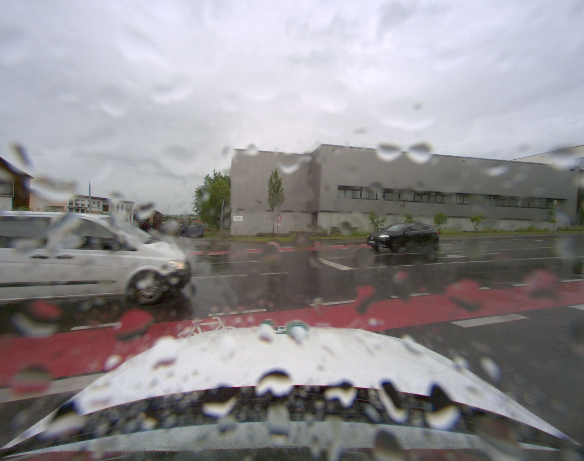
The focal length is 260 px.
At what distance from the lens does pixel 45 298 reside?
4.45m

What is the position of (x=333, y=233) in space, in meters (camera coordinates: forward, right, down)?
(28.54, 4.54, 0.29)

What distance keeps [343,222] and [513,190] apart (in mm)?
23526

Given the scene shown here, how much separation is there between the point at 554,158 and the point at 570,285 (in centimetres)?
5125

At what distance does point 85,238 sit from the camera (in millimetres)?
4683

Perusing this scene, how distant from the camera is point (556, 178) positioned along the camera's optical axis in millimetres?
35881

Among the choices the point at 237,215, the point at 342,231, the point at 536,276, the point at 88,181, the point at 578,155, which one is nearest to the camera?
the point at 536,276

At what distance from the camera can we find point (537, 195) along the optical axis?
35461 millimetres

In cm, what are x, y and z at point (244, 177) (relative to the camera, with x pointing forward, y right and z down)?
(3219, -600, -660)

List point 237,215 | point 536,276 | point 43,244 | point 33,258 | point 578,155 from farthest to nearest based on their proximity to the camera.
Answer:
point 578,155, point 237,215, point 536,276, point 43,244, point 33,258

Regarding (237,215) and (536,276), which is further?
(237,215)

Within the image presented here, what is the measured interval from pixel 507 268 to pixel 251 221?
26615 mm

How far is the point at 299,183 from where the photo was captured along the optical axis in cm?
3375

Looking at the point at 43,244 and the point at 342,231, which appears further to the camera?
the point at 342,231

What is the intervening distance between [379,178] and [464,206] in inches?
475

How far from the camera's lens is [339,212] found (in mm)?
29994

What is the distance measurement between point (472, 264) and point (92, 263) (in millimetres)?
12250

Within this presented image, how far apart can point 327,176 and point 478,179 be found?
19996mm

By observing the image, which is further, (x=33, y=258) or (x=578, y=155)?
(x=578, y=155)

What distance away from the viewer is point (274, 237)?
26.0m

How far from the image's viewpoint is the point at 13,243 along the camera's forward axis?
14.6ft

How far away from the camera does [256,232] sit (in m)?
33.0

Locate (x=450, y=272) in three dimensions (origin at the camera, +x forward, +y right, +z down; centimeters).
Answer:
(893, 531, 138)
